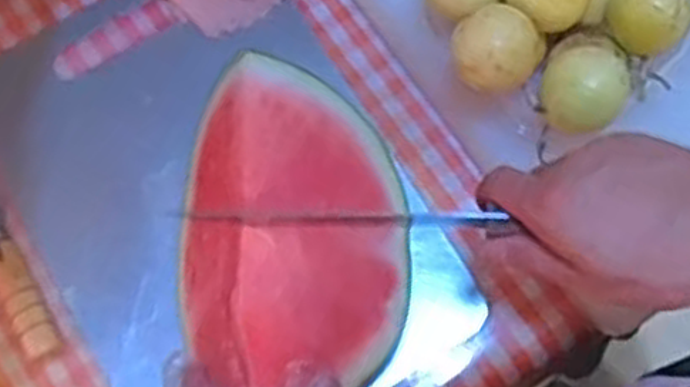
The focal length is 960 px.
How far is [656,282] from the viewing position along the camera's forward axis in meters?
0.437

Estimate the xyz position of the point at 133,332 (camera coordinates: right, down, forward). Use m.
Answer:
(-0.138, 0.090, 0.627)

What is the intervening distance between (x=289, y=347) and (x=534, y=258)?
14.5 cm

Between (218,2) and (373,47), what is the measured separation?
11.5cm

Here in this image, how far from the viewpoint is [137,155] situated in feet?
2.178

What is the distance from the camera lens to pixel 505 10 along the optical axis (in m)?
0.556

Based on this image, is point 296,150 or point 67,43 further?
point 67,43

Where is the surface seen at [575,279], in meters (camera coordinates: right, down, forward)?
(0.111, 0.041, 0.463)

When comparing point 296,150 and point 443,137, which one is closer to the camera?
point 296,150

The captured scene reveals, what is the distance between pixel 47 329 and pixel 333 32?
0.914ft

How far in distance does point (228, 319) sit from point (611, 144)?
22.6cm

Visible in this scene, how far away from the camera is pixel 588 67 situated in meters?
0.541

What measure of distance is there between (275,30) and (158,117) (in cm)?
10.3

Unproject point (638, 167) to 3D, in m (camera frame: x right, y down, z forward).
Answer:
(0.139, -0.013, 0.455)

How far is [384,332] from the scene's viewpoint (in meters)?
0.566

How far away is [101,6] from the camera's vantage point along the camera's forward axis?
2.246 ft

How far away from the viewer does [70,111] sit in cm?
66.8

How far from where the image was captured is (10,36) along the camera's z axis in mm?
688

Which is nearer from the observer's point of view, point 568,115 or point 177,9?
point 568,115

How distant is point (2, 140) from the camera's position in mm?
664

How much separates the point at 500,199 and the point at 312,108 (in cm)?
14.1
